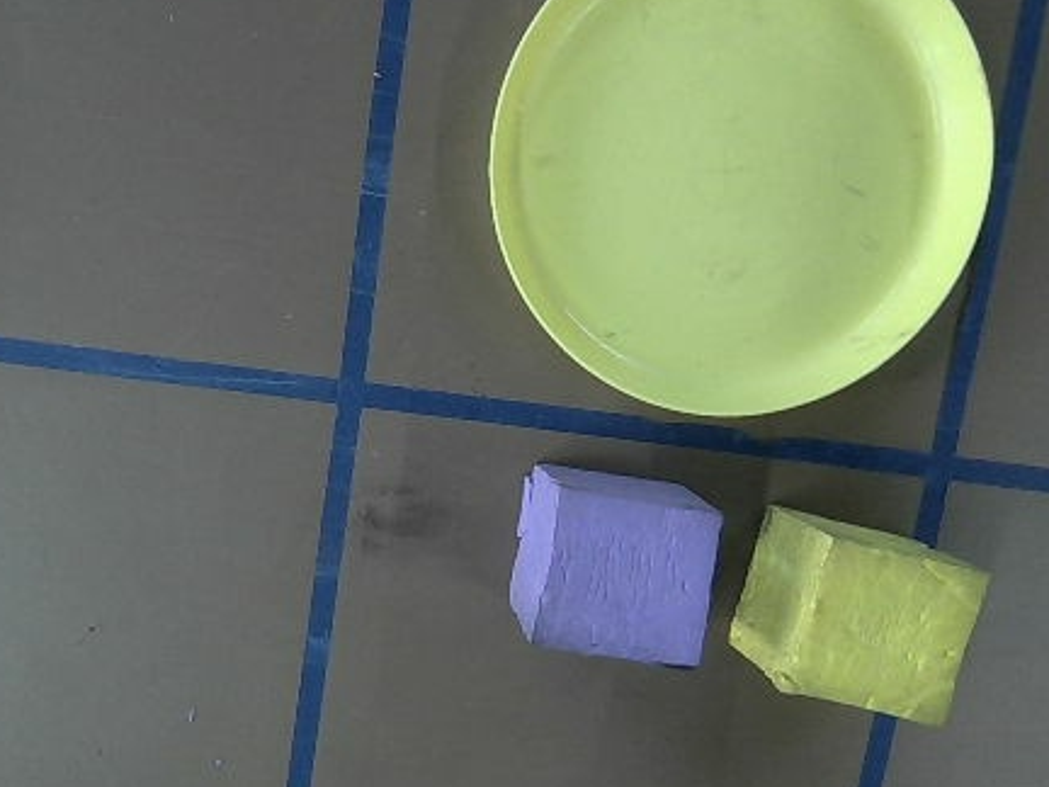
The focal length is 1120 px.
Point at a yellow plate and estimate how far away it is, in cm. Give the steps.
Position in the image: (739, 146)
Opposite edges: (491, 160), (991, 160)
Span in the image = 991 - 491 = 500 px
Real span: about 18.2 cm
Depth = focal length * real span / span in the image = 1120 * 18.2 / 500 = 40.8 cm
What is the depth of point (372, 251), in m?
0.43
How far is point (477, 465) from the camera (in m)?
0.45
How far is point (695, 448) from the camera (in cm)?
44.5
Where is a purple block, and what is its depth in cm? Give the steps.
Position in the image: (615, 555)
Opposite edges: (601, 653), (626, 478)
Span in the image = sqrt((626 - 601)^2 + (653 - 478)^2) = 177 px
Real span: about 6.6 cm
Depth = focal length * real span / span in the image = 1120 * 6.6 / 177 = 41.8 cm
